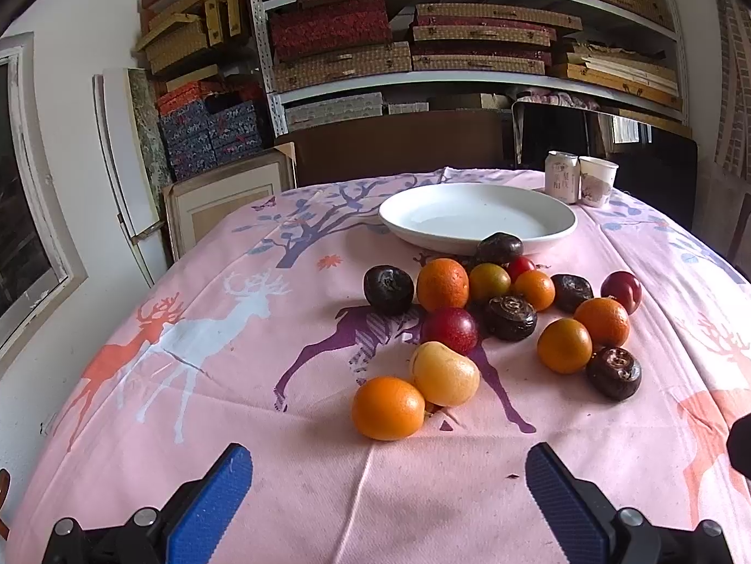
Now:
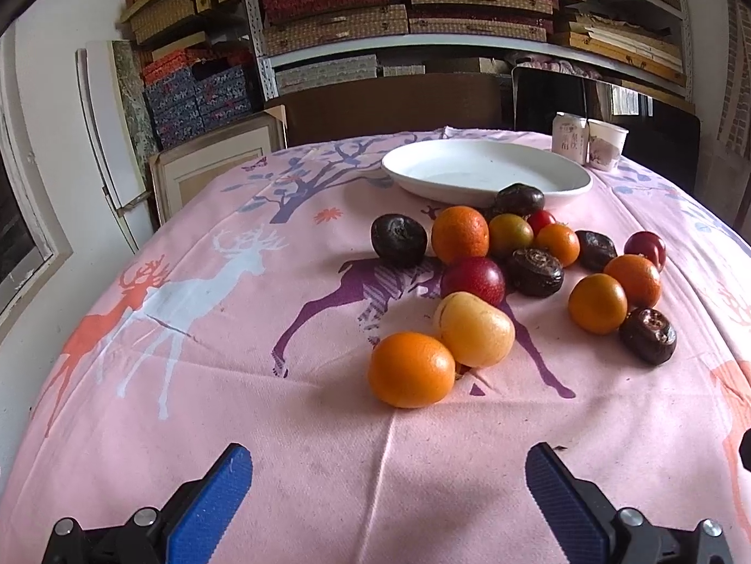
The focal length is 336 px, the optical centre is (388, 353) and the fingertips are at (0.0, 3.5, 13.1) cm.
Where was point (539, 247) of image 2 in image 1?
[514, 294]
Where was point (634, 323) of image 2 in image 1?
[598, 363]
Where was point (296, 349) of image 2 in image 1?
[295, 388]
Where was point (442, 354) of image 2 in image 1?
[412, 396]
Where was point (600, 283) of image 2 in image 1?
[566, 327]
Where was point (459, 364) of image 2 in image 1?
[431, 403]
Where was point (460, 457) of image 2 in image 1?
[425, 483]
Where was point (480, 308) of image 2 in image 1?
[447, 356]
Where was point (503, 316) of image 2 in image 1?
[468, 362]
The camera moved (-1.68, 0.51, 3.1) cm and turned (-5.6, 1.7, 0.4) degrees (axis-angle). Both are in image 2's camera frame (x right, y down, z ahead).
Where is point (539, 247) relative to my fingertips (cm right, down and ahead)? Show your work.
In image 1: (514, 294)
Lens distortion: too large to triangulate
Estimated depth ≈ 22.5 cm
Right of the camera ≈ 11.4 cm
Down from the camera ≈ -8.0 cm
From the fingertips = (right, down, depth) - fingertips = (11.4, -8.0, 22.5) - (0.0, 3.5, 13.1) = (11.4, -11.5, 9.4) cm
Between the fingers? no
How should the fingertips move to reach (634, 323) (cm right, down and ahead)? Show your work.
In image 1: (598, 363)
Lens distortion: too large to triangulate
Estimated depth ≈ 16.3 cm
Right of the camera ≈ 15.0 cm
Down from the camera ≈ -1.8 cm
From the fingertips = (right, down, depth) - fingertips = (15.0, -1.8, 16.3) - (0.0, 3.5, 13.1) = (15.0, -5.3, 3.2) cm
Between the fingers? no
